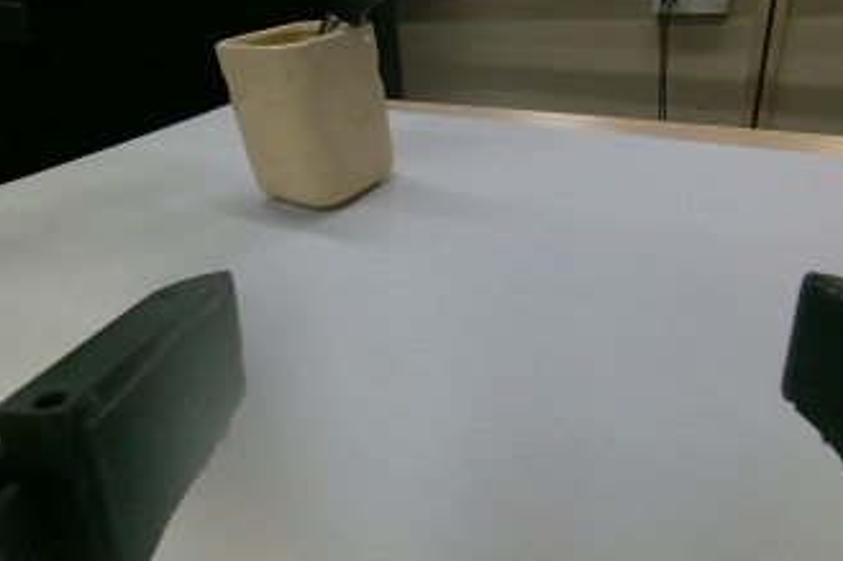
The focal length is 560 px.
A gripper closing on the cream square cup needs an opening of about ten centimetres.
